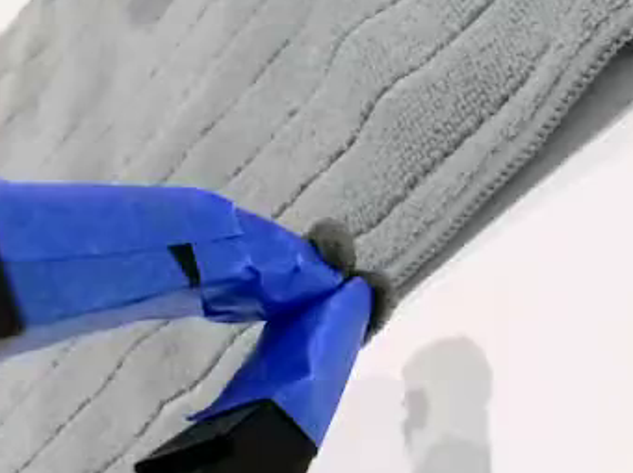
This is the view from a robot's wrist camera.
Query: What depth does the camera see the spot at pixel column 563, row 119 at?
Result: 147 mm.
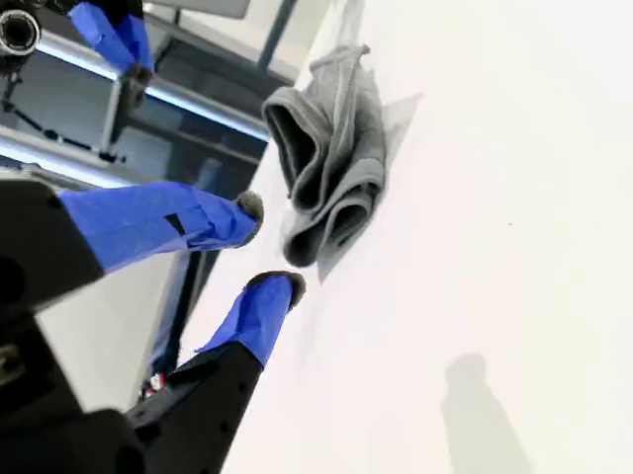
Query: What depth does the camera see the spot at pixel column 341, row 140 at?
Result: 261 mm.
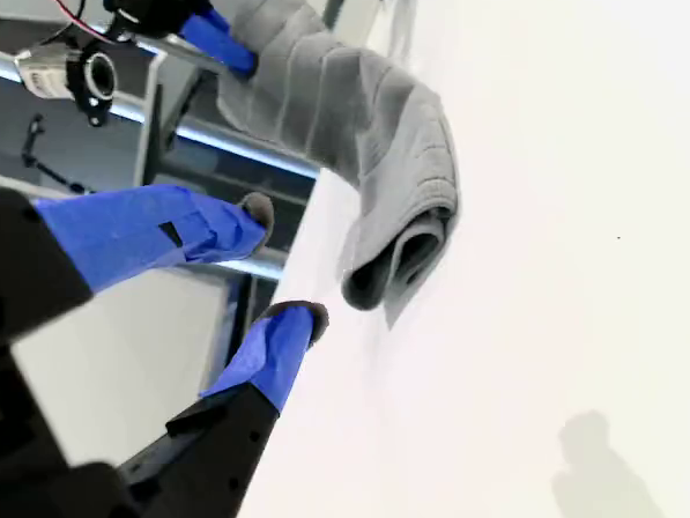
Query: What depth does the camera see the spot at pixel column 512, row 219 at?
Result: 210 mm.
